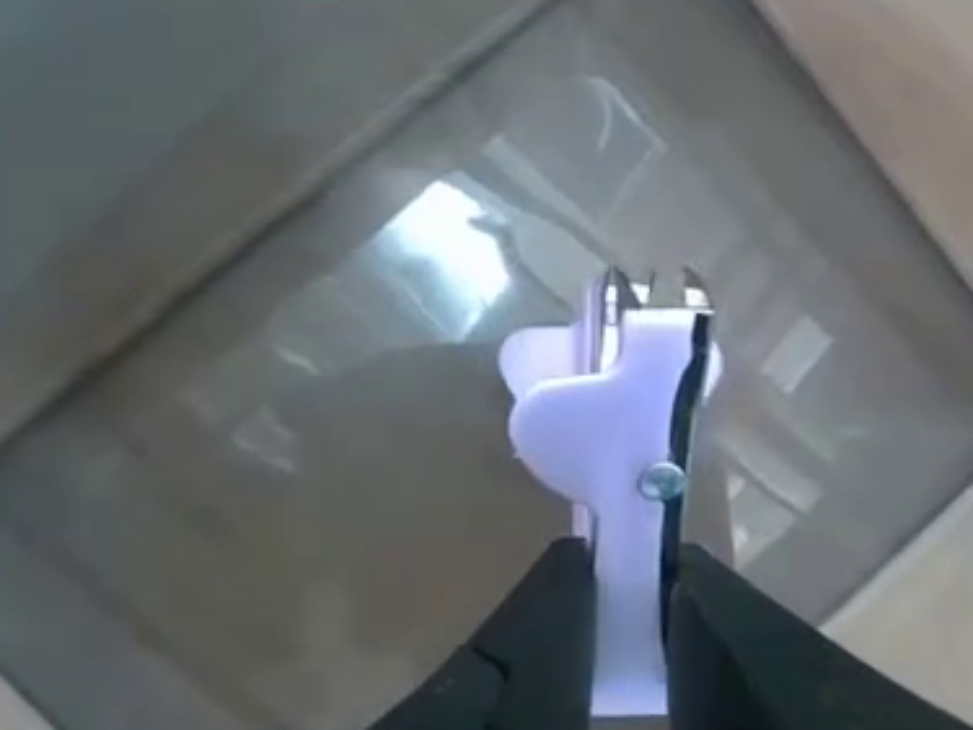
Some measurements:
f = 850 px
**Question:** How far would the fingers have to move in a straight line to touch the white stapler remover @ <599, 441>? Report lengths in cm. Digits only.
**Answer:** 1.9

